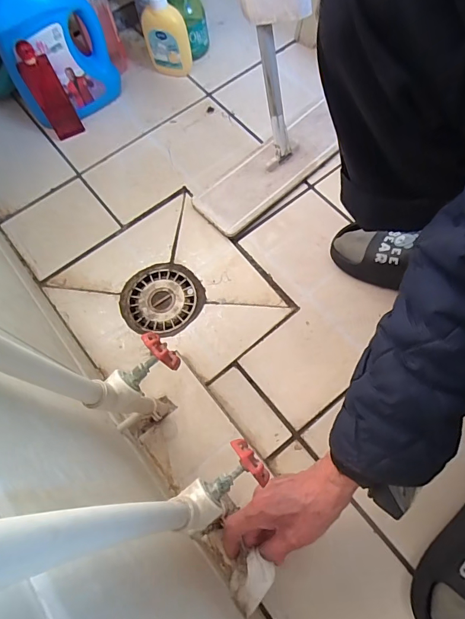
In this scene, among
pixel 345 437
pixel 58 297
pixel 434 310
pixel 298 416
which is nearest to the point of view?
pixel 434 310

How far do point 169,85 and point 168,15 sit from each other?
0.116 meters

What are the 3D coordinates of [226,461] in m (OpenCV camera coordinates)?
(-0.007, 0.197, 0.492)

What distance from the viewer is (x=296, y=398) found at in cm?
55.1

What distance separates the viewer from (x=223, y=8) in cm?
88.4

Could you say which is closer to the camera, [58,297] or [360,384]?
[360,384]

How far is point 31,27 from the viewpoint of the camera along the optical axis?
64.5 centimetres

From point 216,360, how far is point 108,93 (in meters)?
0.568

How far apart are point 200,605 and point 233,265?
0.466 meters

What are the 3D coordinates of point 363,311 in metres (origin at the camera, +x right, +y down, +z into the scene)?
(0.200, 0.005, 0.589)

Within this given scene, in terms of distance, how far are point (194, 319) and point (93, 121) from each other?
45.6 centimetres

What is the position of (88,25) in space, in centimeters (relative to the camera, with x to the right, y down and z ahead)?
(-24.4, -48.2, 71.5)

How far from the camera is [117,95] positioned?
801mm

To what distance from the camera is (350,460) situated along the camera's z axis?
1.113 ft

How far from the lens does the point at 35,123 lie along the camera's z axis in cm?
79.7

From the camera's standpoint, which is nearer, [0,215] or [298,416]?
[298,416]

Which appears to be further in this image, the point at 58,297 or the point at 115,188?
the point at 115,188

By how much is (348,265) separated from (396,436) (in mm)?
337

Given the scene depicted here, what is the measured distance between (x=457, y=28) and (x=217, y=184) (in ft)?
1.559

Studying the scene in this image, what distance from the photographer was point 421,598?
0.409 meters

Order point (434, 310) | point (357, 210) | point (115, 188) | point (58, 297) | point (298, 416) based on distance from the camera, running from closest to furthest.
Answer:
point (434, 310), point (357, 210), point (298, 416), point (58, 297), point (115, 188)

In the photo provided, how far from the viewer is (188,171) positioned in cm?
72.6

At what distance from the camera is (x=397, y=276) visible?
0.563 metres
